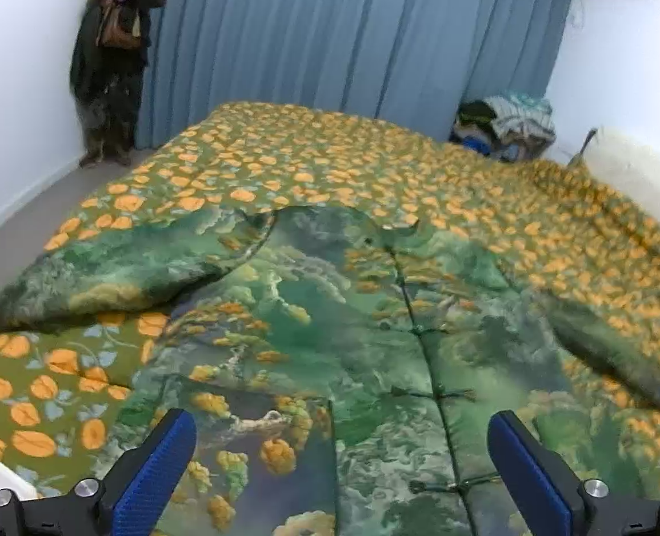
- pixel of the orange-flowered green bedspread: (320, 163)
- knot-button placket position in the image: (428, 368)
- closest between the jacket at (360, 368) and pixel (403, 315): the jacket at (360, 368)
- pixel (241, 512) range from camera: 18 centimetres
